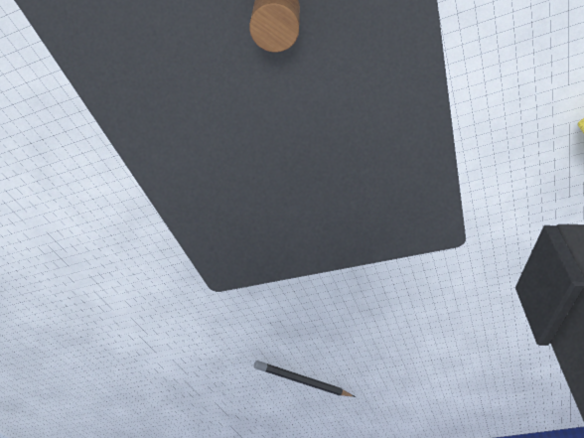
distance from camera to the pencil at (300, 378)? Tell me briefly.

63.3 cm or so.

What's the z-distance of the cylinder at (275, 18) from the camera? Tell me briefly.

Its depth is about 29.6 cm.

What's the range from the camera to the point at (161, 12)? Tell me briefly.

32.8 cm from the camera.

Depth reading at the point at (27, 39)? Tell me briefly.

About 34.4 cm.

